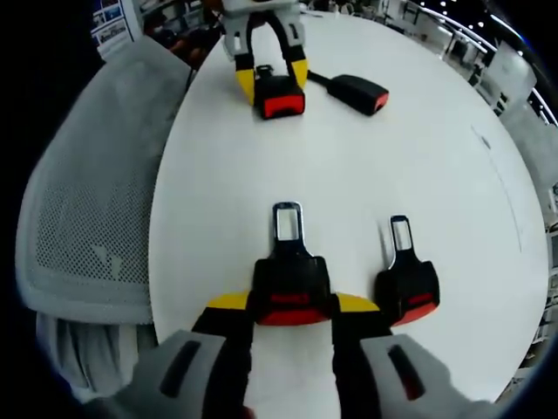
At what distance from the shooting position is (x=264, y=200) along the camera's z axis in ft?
0.497

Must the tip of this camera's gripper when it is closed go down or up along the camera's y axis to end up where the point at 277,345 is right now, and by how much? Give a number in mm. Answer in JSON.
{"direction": "down", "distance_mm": 34}

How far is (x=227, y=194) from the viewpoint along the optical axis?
0.506 ft

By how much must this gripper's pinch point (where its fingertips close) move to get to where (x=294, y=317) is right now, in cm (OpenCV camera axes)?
(0.2, 0.0, -2.7)

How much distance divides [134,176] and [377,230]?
26.0 cm

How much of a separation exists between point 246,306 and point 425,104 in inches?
15.56

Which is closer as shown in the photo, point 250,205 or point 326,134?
point 250,205

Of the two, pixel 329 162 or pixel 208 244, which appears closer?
pixel 208 244

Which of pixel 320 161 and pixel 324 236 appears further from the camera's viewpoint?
pixel 320 161

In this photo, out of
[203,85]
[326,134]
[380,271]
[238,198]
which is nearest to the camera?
[380,271]

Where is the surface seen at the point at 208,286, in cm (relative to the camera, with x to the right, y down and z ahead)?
(-5.8, 5.6, 12.7)

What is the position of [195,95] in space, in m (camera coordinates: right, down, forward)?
(-0.137, -0.183, 0.219)

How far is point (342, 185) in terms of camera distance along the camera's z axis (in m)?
0.155

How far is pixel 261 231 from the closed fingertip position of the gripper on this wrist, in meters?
0.055

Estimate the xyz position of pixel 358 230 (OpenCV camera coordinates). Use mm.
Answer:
(60, 13, 141)

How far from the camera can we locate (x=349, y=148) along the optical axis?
0.171 metres

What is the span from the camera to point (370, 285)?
0.125 metres

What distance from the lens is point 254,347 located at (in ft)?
0.360

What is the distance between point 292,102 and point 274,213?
12.0cm

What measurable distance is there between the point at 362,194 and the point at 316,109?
0.390ft

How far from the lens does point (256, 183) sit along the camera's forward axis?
0.516ft

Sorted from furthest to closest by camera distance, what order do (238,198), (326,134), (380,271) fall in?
1. (326,134)
2. (238,198)
3. (380,271)

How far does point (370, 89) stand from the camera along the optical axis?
0.170 meters

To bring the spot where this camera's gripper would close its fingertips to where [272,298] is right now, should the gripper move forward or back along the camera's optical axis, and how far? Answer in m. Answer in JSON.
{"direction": "back", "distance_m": 0.024}

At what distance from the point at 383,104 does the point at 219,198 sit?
23.0 cm

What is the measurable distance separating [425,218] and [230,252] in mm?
181

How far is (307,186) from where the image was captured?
0.510 feet
